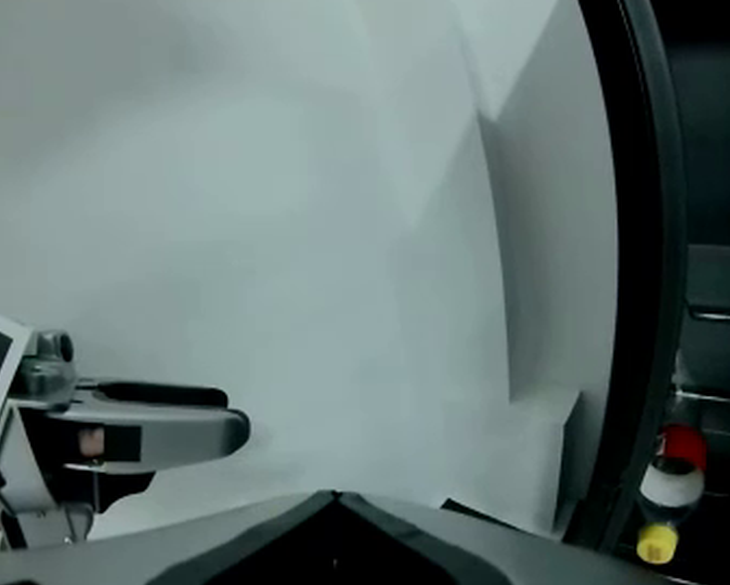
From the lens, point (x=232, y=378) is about 13.8 inches away.
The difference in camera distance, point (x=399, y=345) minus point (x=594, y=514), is 14.4 inches.
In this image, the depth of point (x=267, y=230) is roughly 15.0 inches.
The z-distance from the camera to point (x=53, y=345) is 5.8 inches.
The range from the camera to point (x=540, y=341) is 21.3 inches.
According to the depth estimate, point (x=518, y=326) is 21.3 inches from the camera.
